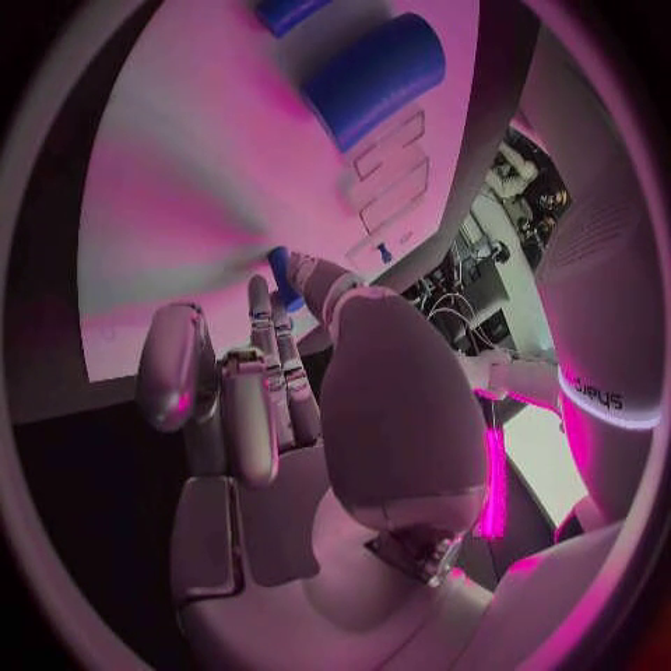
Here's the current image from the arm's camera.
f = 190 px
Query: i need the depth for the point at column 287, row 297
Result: Approx. 12.9 centimeters
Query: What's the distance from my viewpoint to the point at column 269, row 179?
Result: Approx. 9.1 centimeters
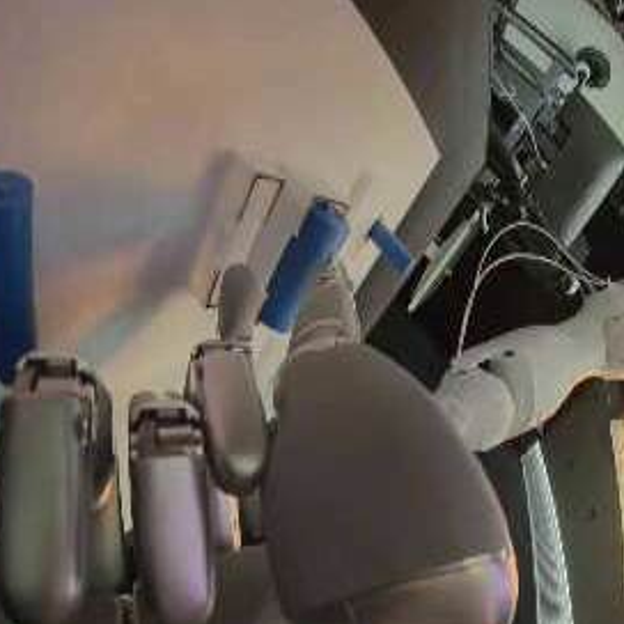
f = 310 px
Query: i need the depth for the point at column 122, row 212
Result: Approx. 8.7 centimeters
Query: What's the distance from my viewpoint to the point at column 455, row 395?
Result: Approx. 34.2 centimeters
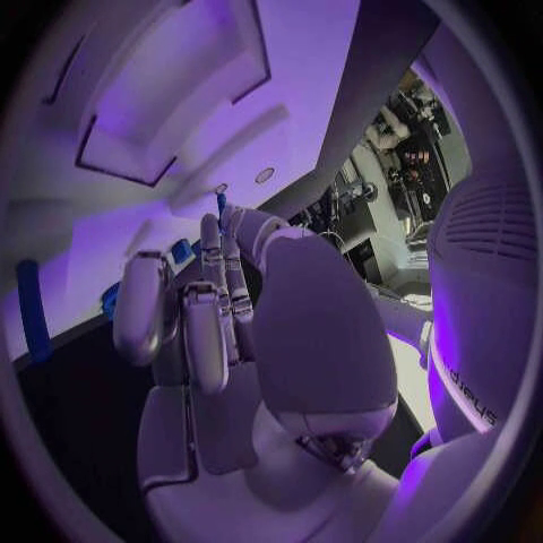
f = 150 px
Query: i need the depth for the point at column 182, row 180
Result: Approx. 9.0 centimeters
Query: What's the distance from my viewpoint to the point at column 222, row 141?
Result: Approx. 8.2 centimeters
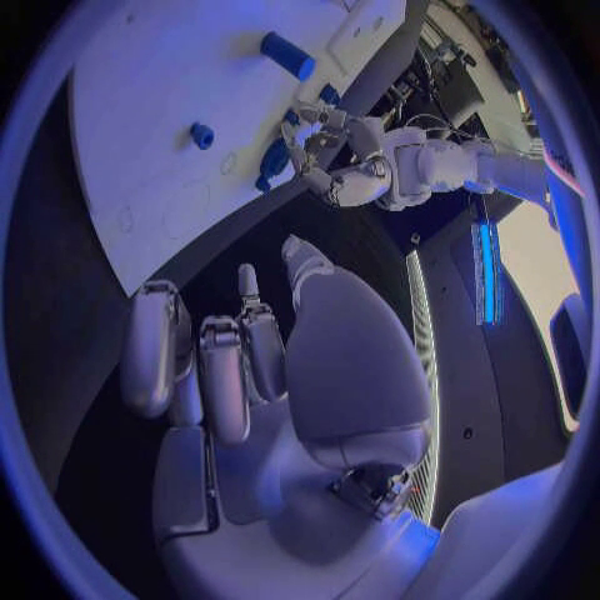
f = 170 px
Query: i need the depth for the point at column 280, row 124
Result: Approx. 17.4 centimeters
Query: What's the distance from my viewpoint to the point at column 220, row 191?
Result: Approx. 18.2 centimeters
